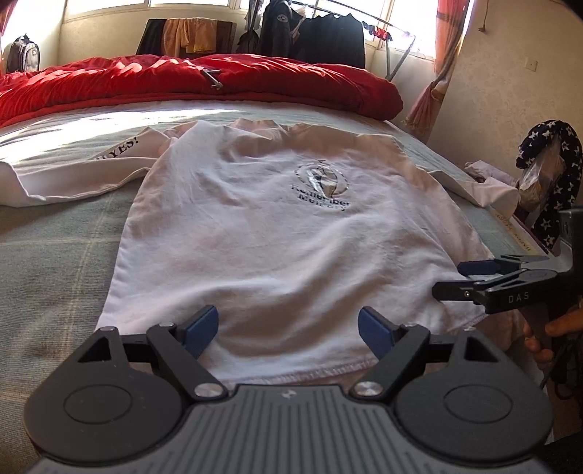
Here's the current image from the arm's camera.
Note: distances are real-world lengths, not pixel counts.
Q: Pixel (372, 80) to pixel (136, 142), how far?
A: 96.3 centimeters
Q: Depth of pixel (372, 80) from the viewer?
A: 91.4 centimeters
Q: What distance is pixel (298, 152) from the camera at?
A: 42.1 centimeters
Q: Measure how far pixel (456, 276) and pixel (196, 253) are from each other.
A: 27.2 centimeters
